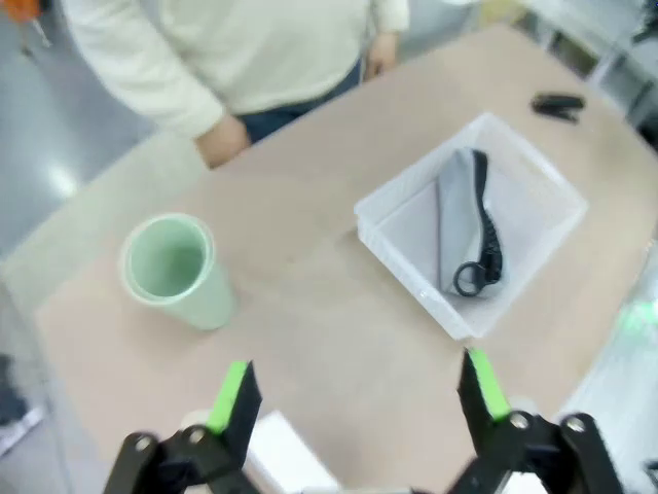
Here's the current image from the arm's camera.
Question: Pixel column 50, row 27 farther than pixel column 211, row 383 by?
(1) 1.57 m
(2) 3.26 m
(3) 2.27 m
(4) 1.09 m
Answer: 1

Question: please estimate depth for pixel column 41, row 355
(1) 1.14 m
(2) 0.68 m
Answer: 1

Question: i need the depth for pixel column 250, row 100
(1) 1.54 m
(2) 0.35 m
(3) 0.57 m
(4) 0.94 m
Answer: 3

